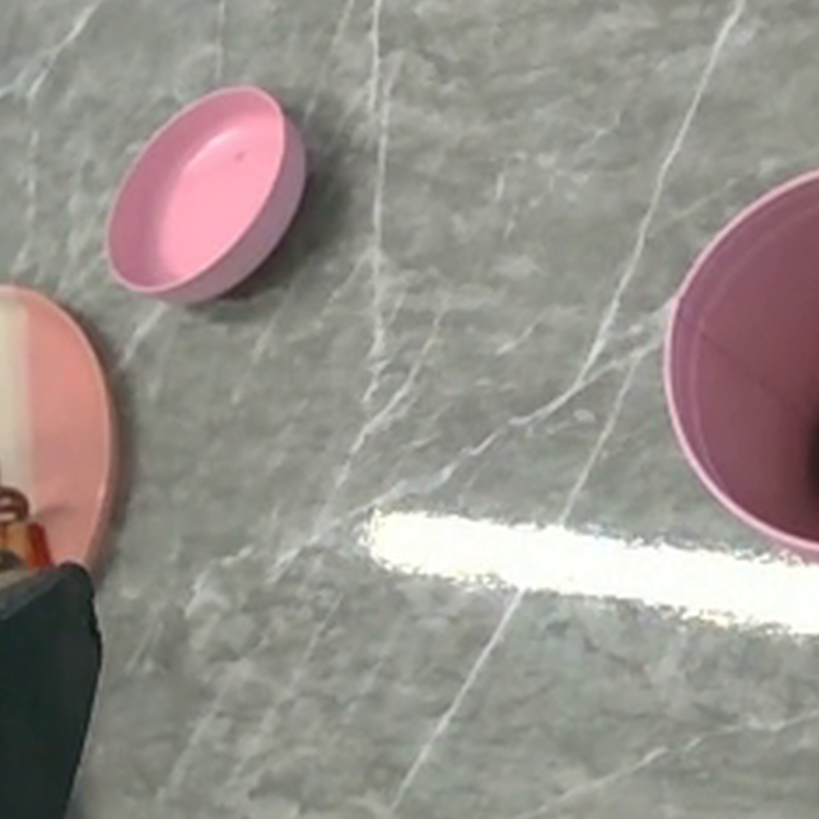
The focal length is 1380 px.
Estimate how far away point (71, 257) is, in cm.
72.2
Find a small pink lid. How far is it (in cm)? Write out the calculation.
Pixel: (211, 190)
Edges: (125, 282), (288, 119)
Size in the image = √((288 − 125)² + (282 − 119)²) = 231 px
Physical size ≈ 11.3 cm
Depth = focal length × physical size ÷ size in the image = 1380 × 11.3 ÷ 231 = 67.5 cm
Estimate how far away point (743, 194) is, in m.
0.543
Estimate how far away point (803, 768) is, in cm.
48.0
